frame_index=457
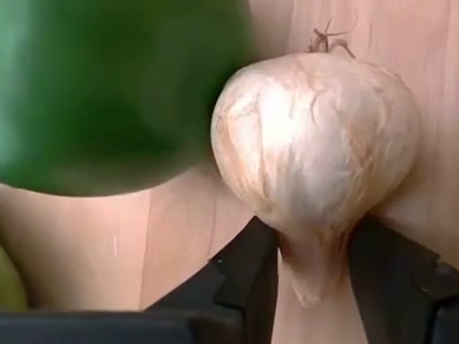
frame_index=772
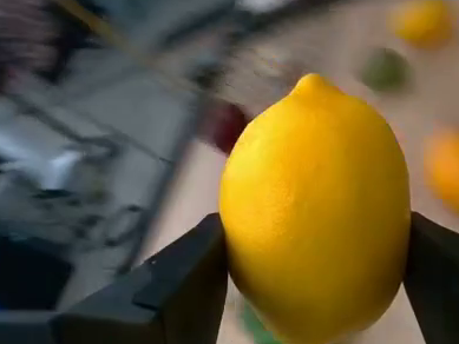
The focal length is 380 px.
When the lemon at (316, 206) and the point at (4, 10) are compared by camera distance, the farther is the point at (4, 10).
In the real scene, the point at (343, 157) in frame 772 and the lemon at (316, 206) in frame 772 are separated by 1.2 cm, point to point.
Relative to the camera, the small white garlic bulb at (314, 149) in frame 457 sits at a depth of 7.3 cm.
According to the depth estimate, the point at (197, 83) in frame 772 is 76.4 cm from the camera.
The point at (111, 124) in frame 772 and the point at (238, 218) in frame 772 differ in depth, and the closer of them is the point at (238, 218) in frame 772.
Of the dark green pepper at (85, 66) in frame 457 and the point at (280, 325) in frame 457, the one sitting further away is the point at (280, 325) in frame 457.
